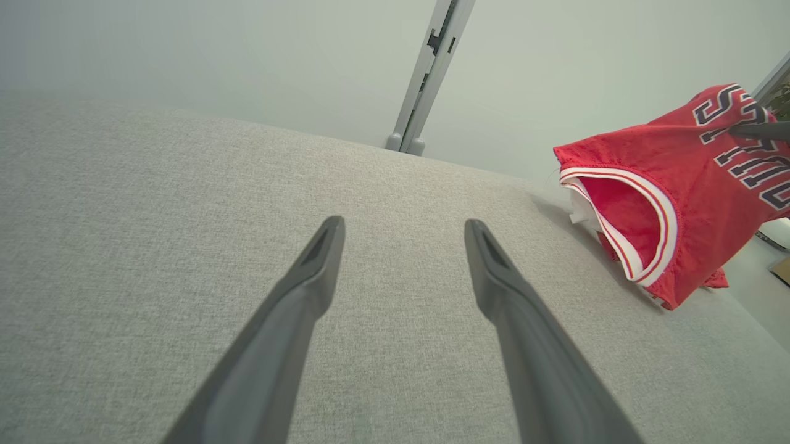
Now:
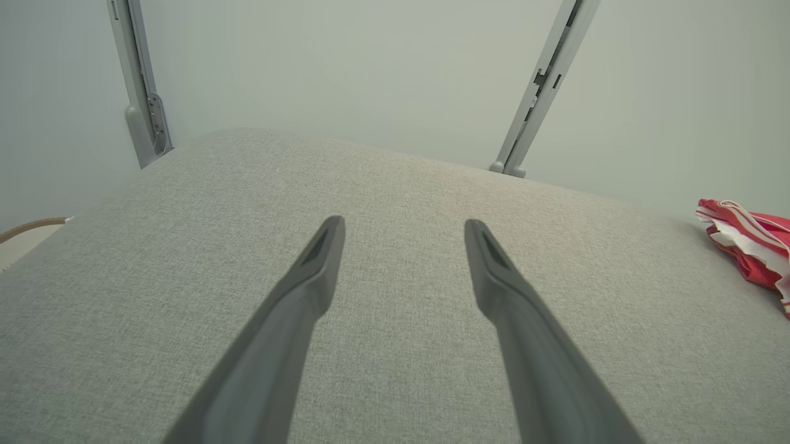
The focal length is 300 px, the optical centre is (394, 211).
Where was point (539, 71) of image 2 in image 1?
[433, 32]
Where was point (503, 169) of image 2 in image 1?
[402, 141]
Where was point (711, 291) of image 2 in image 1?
[586, 276]
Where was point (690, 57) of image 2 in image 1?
[578, 26]
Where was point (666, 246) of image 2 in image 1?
[546, 227]
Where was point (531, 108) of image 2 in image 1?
[426, 75]
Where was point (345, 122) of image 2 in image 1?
[206, 83]
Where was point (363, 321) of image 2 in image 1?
[89, 412]
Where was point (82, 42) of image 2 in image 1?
out of view
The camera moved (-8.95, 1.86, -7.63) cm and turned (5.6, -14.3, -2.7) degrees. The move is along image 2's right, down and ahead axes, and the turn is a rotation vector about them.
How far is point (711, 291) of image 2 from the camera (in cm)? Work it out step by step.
Same point in image 1: (586, 276)
Lens distortion: too large to triangulate
Depth by eye ≈ 33.8 cm
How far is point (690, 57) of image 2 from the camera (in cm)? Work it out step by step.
Same point in image 1: (578, 26)
Lens distortion: too large to triangulate
Depth by eye ≈ 69.5 cm
